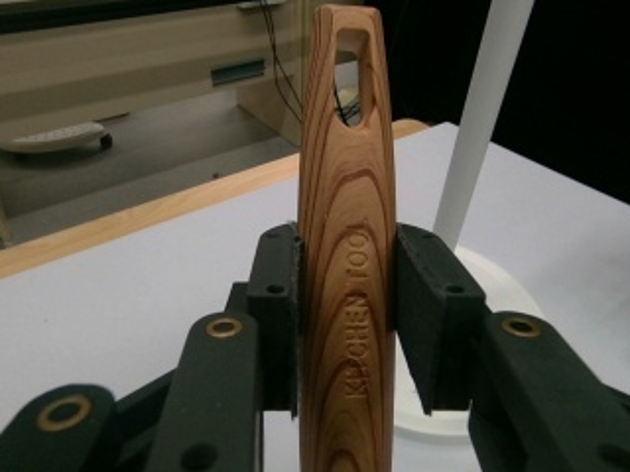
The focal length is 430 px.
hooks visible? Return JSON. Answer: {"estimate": false}
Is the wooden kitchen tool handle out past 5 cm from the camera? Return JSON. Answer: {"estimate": true}
